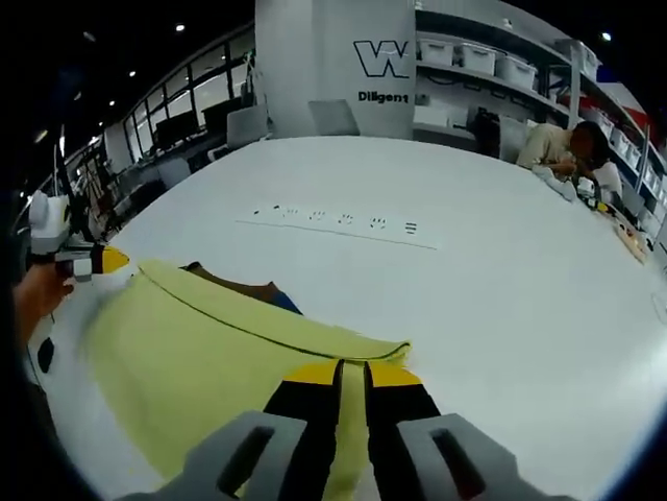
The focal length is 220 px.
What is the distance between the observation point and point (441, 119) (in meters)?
1.357

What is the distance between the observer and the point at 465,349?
5.84 inches

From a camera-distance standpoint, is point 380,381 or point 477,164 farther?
point 477,164

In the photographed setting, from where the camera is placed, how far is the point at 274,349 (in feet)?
0.479

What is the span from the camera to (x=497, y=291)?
0.187 metres

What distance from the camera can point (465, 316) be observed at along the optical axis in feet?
0.560

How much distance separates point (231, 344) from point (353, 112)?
97.92 inches

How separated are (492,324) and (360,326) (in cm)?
12.1

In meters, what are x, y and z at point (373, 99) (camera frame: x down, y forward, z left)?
(-1.695, 1.834, -0.278)

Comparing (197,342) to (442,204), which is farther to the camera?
(442,204)

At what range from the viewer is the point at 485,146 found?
1333 mm

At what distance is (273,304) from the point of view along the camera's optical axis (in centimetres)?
18.1

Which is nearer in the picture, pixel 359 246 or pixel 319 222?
pixel 359 246

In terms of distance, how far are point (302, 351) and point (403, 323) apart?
0.084 m

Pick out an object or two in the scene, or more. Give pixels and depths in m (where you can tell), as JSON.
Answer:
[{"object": "person", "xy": [568, 148]}, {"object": "long white power strip", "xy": [344, 222], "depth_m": 0.283}]

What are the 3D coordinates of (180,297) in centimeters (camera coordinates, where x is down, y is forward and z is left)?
(3.8, 18.4, 17.8)

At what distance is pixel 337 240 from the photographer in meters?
0.255

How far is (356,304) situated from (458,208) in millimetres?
241
